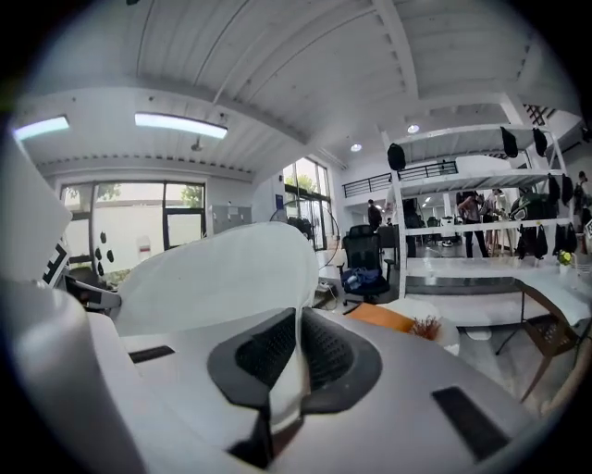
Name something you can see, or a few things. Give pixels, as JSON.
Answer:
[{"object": "cushion", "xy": [222, 273]}]

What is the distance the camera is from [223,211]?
291.4cm

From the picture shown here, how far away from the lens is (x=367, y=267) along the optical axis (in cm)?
188.6

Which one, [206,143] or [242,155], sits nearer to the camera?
[206,143]

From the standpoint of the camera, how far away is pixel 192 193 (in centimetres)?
304.0

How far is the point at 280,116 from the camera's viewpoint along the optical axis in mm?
1885

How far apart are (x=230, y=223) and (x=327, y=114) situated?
295.7 centimetres

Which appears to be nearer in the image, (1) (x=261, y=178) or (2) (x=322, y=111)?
(2) (x=322, y=111)

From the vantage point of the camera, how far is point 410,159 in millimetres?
1390

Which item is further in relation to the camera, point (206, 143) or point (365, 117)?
point (206, 143)

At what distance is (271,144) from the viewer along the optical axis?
2656mm

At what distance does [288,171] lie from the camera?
213.74 inches

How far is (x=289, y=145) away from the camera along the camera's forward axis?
109.45 inches

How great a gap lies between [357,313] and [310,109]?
2.876m

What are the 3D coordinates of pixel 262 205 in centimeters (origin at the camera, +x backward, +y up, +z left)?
(-422.6, 96.2, 115.3)

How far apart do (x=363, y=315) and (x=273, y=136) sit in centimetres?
317.6

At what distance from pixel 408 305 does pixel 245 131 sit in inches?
135.74

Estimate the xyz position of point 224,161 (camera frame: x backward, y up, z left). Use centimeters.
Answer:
(-295.3, 182.6, 183.9)
